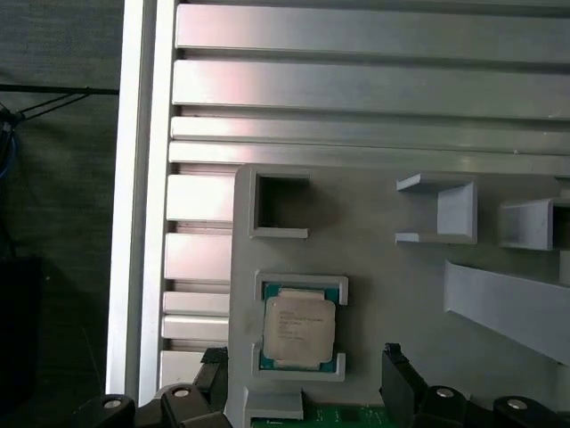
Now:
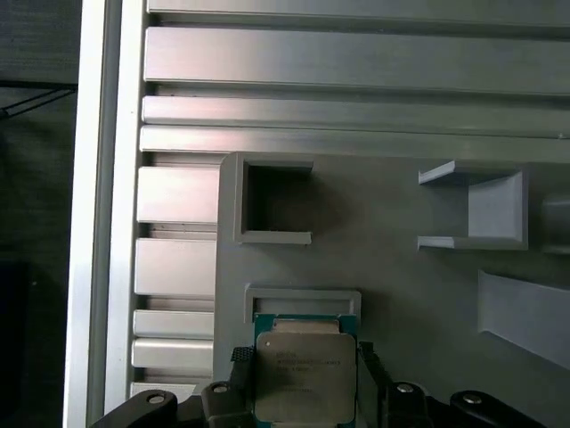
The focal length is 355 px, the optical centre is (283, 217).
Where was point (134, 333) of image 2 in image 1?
[164, 310]
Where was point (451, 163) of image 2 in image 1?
[418, 175]
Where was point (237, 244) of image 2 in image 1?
[249, 238]
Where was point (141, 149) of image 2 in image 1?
[170, 160]
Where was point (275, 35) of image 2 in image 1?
[280, 67]
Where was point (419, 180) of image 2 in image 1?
[397, 187]
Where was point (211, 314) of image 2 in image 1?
[227, 295]
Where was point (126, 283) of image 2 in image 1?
[158, 269]
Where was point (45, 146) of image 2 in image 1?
[58, 147]
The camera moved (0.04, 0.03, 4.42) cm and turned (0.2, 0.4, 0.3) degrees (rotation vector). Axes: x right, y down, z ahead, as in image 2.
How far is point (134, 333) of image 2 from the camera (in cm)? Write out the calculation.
Match in image 1: (164, 310)
Lens distortion: small
With the camera's turn undone = (164, 310) rotated by (-0.2, -0.4, -0.3) degrees = (162, 312)
Shift in x = 162 - 134 = 28 px
Pixels from centre = 162 - 283 = -121 px
Depth = (focal length × move right - pixels from centre × move ahead) / shift = (355 × 0.04 - (-121) × 4.42) / 28 = (14.2 - (-534.82)) / 28 = 549.02 / 28 = 19.6 cm
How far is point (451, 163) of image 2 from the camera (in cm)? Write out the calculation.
Match in image 1: (418, 175)
Lens distortion: small
With the camera's turn undone = (418, 175) rotated by (-0.2, -0.4, -0.3) degrees = (415, 176)
Shift in x = 415 - 451 = -36 px
Pixels from centre = 415 - 283 = 132 px
Depth = (focal length × move right - pixels from centre × move ahead) / shift = (355 × 0.04 - 132 × 4.42) / (-36) = (14.2 - 583.44) / (-36) = -569.24 / (-36) = 15.8 cm
